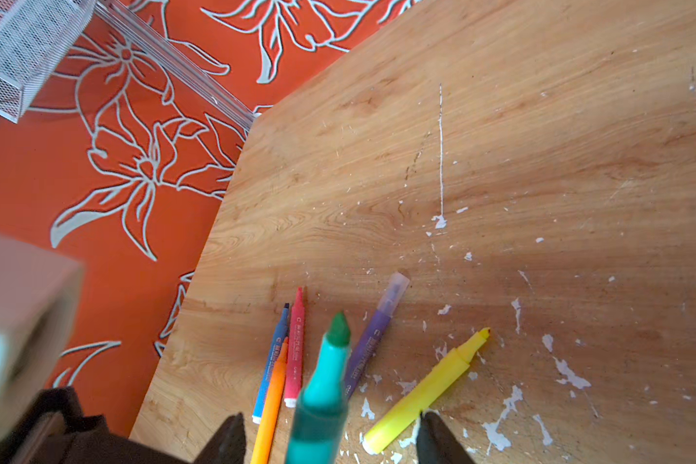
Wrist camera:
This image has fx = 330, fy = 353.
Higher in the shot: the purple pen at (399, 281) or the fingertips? the purple pen at (399, 281)
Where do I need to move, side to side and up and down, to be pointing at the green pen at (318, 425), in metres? left: 0.003 meters / up: 0.004 meters
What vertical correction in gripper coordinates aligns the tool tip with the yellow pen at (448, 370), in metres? down: 0.088 meters
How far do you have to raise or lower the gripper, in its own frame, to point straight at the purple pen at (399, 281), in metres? down: 0.071 meters
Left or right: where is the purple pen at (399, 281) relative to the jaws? right
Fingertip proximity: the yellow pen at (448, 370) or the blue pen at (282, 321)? the yellow pen
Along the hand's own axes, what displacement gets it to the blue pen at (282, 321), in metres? left: 0.055 meters / down: 0.166 meters / forward: 0.246 meters
